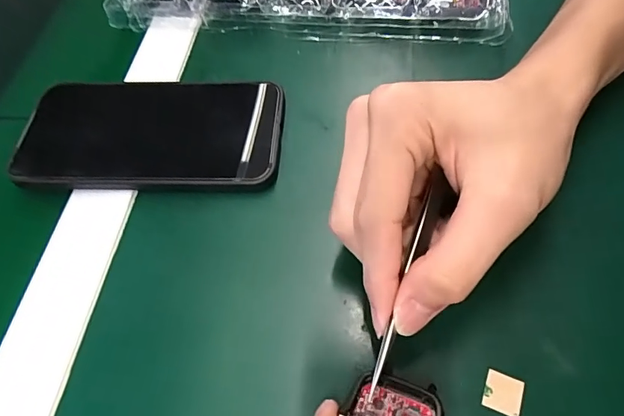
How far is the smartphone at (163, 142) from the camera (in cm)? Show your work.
Edges: (20, 136), (281, 136)
Real span parallel to the image plane ≈ 16.1 cm
Span in the image = 281 − 20 = 261 px
Focal length ≈ 430 px
Distance = focal length × real span / span in the image = 430 × 16.1 / 261 = 26.5 cm
